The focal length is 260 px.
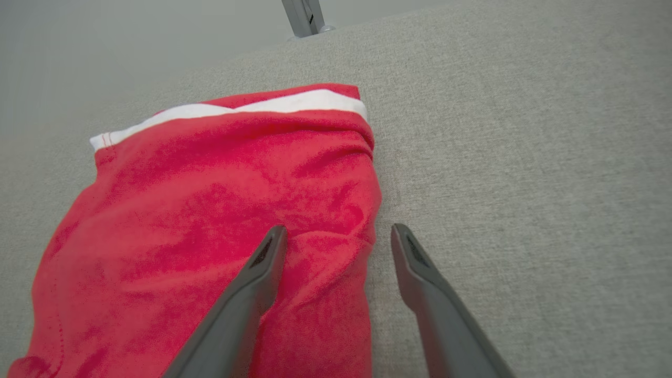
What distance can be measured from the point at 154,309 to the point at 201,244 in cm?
3.1

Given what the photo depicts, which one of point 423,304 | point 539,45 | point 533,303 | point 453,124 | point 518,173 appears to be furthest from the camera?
point 539,45

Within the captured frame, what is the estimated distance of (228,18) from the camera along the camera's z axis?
500mm

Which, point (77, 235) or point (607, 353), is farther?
point (77, 235)

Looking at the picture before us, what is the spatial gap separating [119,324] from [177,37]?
63.8 cm

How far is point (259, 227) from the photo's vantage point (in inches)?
4.51

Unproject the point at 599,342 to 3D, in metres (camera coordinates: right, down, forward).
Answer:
(0.100, 0.050, 0.094)

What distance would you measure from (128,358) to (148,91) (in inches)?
13.06

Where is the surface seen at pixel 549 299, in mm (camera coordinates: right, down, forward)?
(88, 37, 104)

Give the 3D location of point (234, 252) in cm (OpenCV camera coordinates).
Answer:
(-4.5, 1.9, 11.3)

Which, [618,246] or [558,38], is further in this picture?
[558,38]

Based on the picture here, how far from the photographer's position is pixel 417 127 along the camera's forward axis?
16.5cm

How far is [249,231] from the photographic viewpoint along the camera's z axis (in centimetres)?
11.4

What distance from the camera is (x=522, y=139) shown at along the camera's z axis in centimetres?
14.3

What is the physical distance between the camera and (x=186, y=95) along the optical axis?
0.275 meters

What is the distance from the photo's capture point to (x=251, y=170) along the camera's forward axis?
0.395 ft

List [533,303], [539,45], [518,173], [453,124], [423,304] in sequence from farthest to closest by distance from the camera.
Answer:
[539,45], [453,124], [518,173], [533,303], [423,304]

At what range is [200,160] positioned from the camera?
12.5 centimetres

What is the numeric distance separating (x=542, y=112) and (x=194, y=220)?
198 millimetres

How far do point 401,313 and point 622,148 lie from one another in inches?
5.64

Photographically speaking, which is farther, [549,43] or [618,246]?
[549,43]

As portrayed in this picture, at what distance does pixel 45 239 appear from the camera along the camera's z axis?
209 mm

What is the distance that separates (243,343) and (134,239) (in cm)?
8.3
